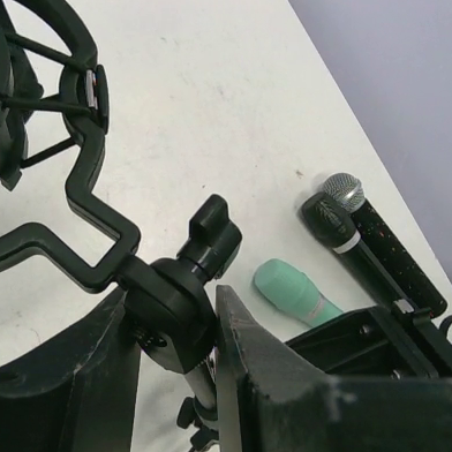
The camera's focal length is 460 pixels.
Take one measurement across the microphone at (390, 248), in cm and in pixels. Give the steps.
Physical size ≈ 23.2 cm
Edges: (333, 175), (441, 313)
Size in pixels = √((441 − 333)² + (313 − 175)²) = 175 px
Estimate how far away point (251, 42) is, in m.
0.617
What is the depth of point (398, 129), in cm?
69.5
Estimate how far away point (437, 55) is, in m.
0.620
